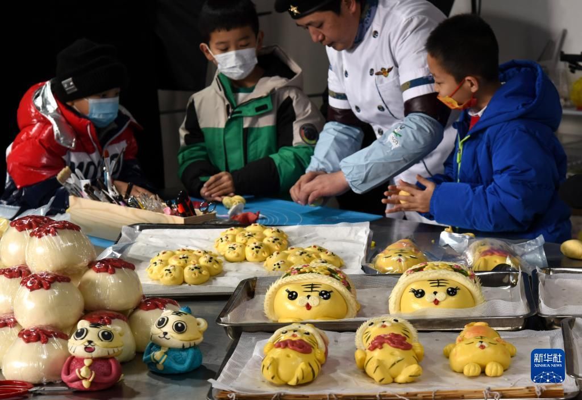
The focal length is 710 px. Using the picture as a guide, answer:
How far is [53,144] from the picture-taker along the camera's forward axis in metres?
2.53

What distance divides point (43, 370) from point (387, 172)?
58.2 inches

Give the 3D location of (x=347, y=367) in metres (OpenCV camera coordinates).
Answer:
(0.09, 0.27, 1.13)

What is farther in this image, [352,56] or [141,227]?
[352,56]

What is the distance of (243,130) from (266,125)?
0.33ft

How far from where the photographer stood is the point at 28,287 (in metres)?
1.16

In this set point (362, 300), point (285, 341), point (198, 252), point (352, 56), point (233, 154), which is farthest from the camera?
point (233, 154)

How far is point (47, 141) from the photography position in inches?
98.9

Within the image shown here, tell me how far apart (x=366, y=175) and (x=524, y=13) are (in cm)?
262

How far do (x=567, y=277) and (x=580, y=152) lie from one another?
9.18ft

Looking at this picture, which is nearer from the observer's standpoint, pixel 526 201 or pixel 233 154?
pixel 526 201

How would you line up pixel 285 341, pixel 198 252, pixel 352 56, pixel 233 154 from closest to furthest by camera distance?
pixel 285 341 < pixel 198 252 < pixel 352 56 < pixel 233 154

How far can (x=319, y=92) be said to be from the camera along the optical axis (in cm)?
472

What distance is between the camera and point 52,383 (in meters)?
1.15

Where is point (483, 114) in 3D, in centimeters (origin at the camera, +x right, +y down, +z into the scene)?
(58, -26, 215)

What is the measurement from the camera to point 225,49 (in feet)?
9.54

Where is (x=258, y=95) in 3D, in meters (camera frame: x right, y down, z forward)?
(-0.14, -0.44, 2.99)

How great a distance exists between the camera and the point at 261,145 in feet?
10.1

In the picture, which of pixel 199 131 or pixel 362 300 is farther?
pixel 199 131

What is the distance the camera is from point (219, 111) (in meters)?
3.04

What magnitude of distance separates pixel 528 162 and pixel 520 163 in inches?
0.8

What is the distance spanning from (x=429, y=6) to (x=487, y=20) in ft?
7.45

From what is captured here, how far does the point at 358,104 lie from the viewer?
267cm
